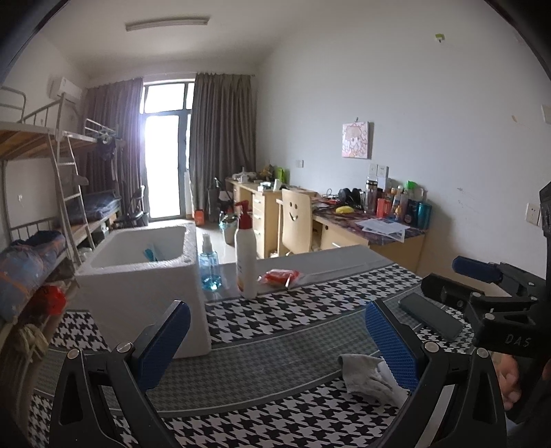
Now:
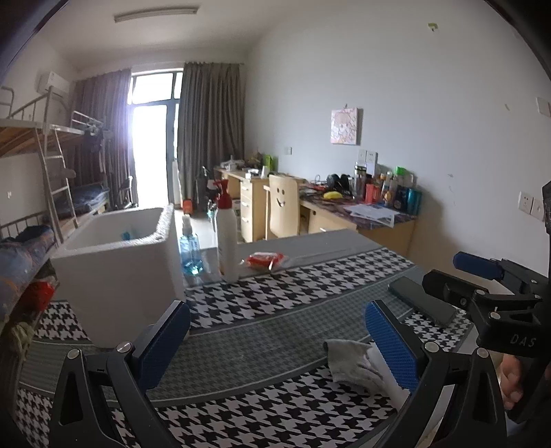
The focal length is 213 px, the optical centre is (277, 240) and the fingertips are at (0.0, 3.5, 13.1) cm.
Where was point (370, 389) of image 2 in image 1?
[381, 399]
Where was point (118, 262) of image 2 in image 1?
[147, 282]
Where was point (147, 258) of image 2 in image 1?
[175, 279]
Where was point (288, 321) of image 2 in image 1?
[305, 336]
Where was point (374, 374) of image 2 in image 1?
[385, 385]
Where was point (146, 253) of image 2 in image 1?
[174, 275]
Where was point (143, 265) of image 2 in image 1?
[171, 286]
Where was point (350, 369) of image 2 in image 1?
[363, 381]
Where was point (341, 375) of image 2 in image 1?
[355, 387]
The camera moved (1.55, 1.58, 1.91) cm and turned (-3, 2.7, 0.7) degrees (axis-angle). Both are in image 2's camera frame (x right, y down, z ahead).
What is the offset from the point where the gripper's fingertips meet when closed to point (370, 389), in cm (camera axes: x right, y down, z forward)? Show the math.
Match in image 1: (381, 399)
Lens distortion: too large to triangulate
Depth ≈ 18.1 cm
Right of the camera ≈ 10.7 cm
Down from the camera ≈ 17.1 cm
Offset = (right, down, depth) - fingertips = (10.7, 17.1, 18.1) - (0.0, 3.5, 13.1) = (10.7, 13.6, 5.0) cm
If I closed now, would that point be between the fingertips? no
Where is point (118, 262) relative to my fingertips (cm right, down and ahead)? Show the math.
Match in image 1: (147, 282)
Lens distortion: too large to triangulate
Depth ≈ 18.6 cm
Right of the camera ≈ -17.5 cm
Down from the camera ≈ 2.5 cm
Offset = (right, down, depth) - fingertips = (-17.5, 2.5, 18.6) - (0.0, 3.5, 13.1) = (-17.5, -1.0, 5.5) cm
If I closed now, would that point be between the fingertips? no
